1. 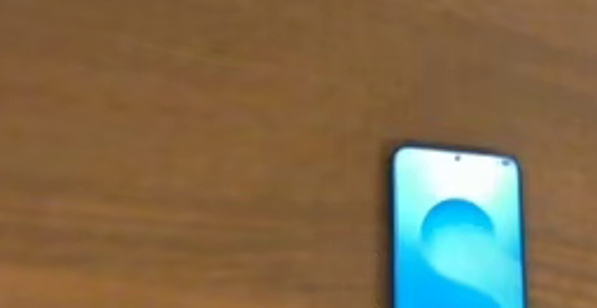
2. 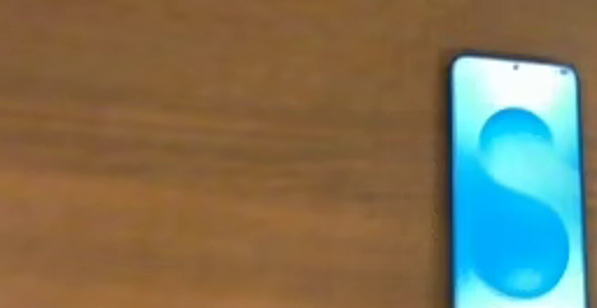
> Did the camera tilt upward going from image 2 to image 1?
Yes.
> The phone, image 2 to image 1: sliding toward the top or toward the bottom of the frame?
Toward the bottom.
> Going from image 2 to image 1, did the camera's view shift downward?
No.
